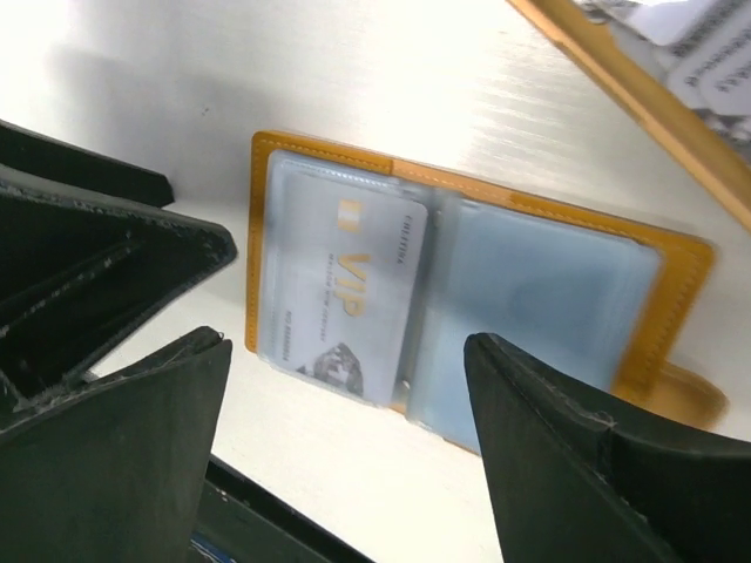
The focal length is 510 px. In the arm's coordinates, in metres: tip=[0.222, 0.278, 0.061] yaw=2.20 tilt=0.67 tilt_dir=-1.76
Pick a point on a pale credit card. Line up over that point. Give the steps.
Pale credit card: at (351, 229)
Going straight down, the gripper lands at: (398, 292)
Error right in the picture ≈ -0.018 m
Error up in the picture ≈ 0.021 m
Picture right, in the arm's axes = (cos(yaw), sin(yaw)) = (cos(2.20), sin(2.20)) = (-0.589, 0.808)
Picture up, in the arm's axes = (-sin(yaw), cos(yaw)) = (-0.808, -0.589)
Move = error right × picture right + error up × picture up = -0.018 × (-0.589, 0.808) + 0.021 × (-0.808, -0.589) = (-0.006, -0.027) m
Target = tip + move = (0.222, 0.278) + (-0.006, -0.027) = (0.216, 0.251) m
Length of the move = √((-0.006)² + (-0.027)²) = 0.028 m
Lined up before moving (within 0.02 m)? 0.028 ≥ 0.02, so no
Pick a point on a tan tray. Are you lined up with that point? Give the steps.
Tan tray: at (589, 58)
Going straight down, the gripper lands at: (398, 292)
Error right in the picture ≈ 0.052 m
Error up in the picture ≈ 0.077 m
Picture right, in the arm's axes = (cos(yaw), sin(yaw)) = (cos(2.20), sin(2.20)) = (-0.589, 0.808)
Picture up, in the arm's axes = (-sin(yaw), cos(yaw)) = (-0.808, -0.589)
Move = error right × picture right + error up × picture up = 0.052 × (-0.589, 0.808) + 0.077 × (-0.808, -0.589) = (-0.093, -0.003) m
Target = tip + move = (0.222, 0.278) + (-0.093, -0.003) = (0.129, 0.275) m
Length of the move = √((-0.093)² + (-0.003)²) = 0.093 m
Lined up (within 0.02 m)? 0.093 ≥ 0.02, so no
